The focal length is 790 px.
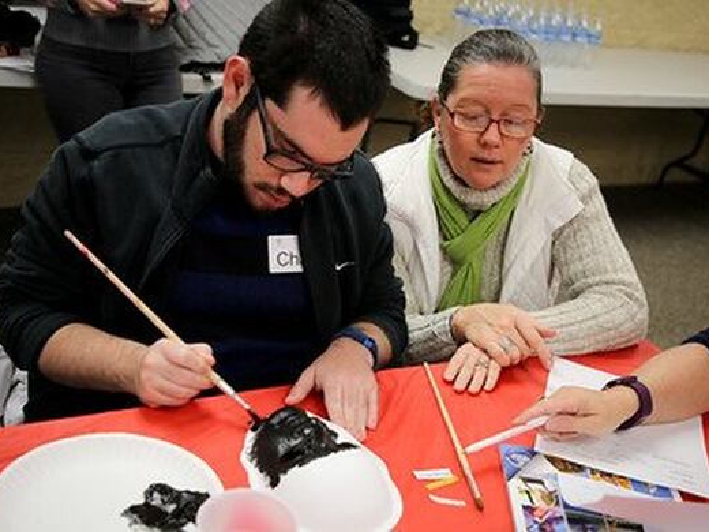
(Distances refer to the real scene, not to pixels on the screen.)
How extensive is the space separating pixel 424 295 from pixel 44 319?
82 centimetres

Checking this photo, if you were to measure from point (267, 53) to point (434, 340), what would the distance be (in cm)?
69

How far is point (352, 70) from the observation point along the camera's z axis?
112cm

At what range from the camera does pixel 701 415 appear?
133cm

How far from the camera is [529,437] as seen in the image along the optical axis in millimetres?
1208

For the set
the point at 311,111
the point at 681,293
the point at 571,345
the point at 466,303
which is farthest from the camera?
the point at 681,293

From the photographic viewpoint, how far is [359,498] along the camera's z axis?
98cm

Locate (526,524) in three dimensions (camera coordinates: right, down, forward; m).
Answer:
(0.22, 0.34, 1.02)

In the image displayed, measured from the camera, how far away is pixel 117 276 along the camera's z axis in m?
1.29

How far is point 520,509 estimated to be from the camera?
1.04 m

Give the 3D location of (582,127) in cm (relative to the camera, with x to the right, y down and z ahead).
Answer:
(132, -80, 452)

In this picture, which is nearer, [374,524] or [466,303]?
[374,524]

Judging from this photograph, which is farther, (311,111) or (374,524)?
(311,111)

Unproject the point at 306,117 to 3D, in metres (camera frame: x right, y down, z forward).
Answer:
(-0.07, -0.21, 1.13)

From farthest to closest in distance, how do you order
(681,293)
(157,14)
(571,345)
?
(681,293) > (157,14) > (571,345)

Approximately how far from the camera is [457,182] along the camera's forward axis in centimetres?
174

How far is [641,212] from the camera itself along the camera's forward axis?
445 centimetres

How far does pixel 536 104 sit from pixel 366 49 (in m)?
0.64

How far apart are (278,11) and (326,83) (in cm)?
14

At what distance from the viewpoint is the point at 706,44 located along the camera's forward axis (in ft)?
15.1

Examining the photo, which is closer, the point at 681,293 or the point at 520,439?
the point at 520,439

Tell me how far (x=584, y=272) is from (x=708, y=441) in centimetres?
52

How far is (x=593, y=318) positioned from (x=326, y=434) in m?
0.69
